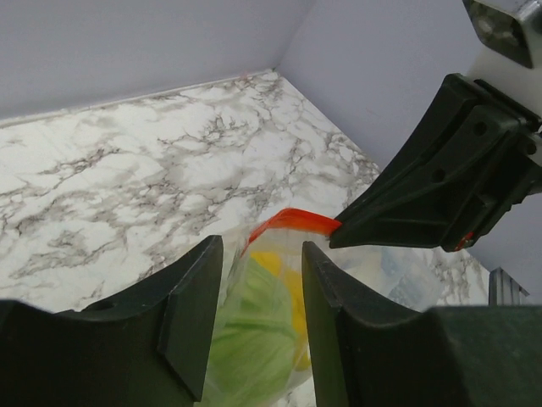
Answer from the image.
[request] Find the distance between the surface at (289, 175) and the camera. Roughly is fine. Reply in plain English.
[reply] Close to 59 centimeters.
[request] Which is the closer of the two, the surface at (400, 173) or the surface at (190, 270)? Reply in plain English.
[reply] Pretty sure it's the surface at (190, 270).
[request] is the surface at (261, 95) nearer to camera compared to the surface at (512, 80)
Yes or no?
[reply] No.
[request] How much is the distance from the surface at (190, 270) to the surface at (279, 99)? Roughly is fine. Reply in plain English.
[reply] 70 centimeters
[request] What's the distance from my viewpoint to the surface at (301, 176)? Roughly is fine. Reply in plain English.
[reply] The camera is 61 centimeters from the surface at (301, 176).
[request] dist the surface at (301, 176) to the surface at (400, 173)? Roughly is fine. Reply in plain English.
[reply] Just about 40 centimeters.
